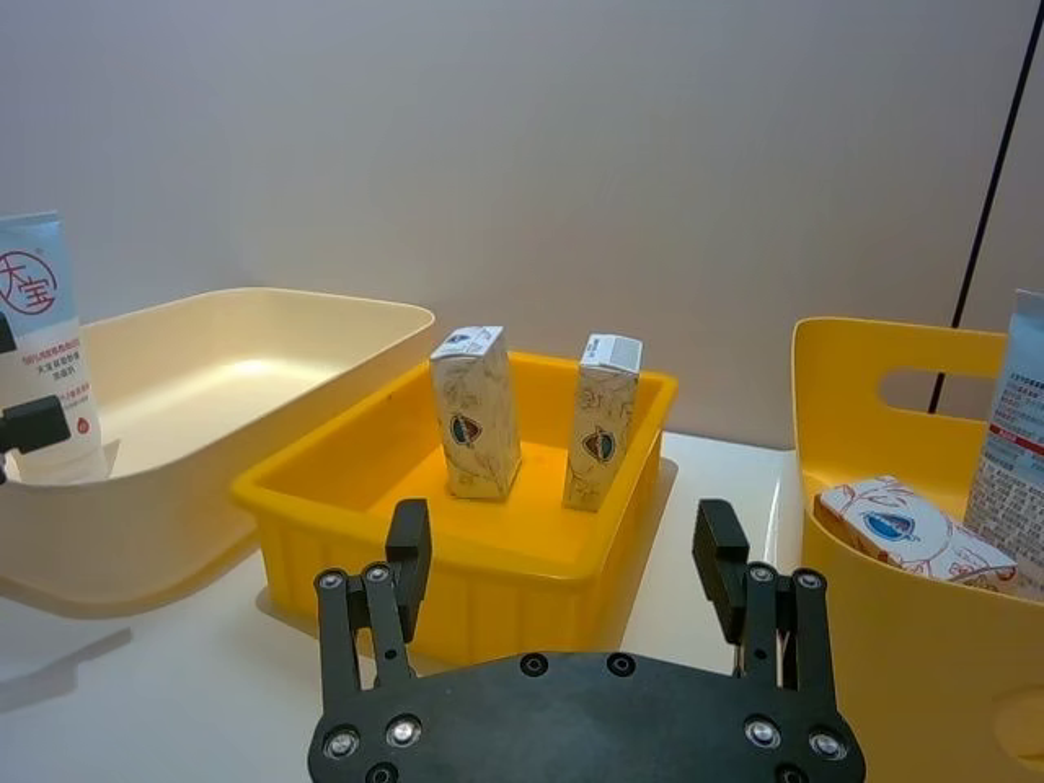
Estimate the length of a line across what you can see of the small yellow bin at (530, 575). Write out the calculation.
Physical span ≈ 23.6 cm
Edges: (243, 474), (647, 530)
Span in pixels = √((647 − 243)² + (530 − 474)²) = 408 px
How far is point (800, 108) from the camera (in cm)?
42.2
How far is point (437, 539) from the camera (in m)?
0.27
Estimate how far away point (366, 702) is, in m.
0.11
